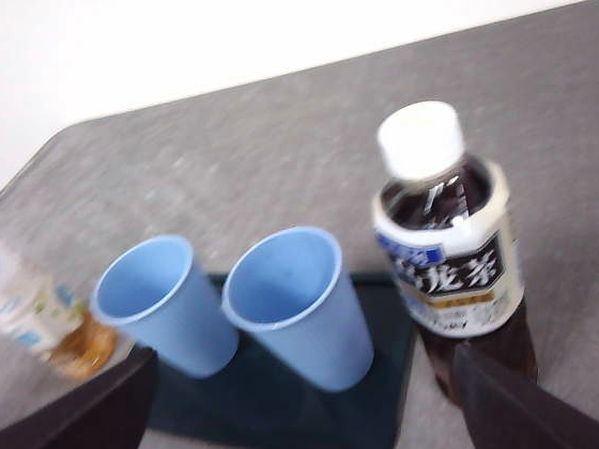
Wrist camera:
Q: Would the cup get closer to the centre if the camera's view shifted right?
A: no
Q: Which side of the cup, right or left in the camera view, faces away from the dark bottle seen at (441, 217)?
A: left
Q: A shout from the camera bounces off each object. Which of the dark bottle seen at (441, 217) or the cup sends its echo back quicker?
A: the dark bottle
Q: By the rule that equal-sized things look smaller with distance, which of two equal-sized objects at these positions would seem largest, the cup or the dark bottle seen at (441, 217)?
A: the dark bottle
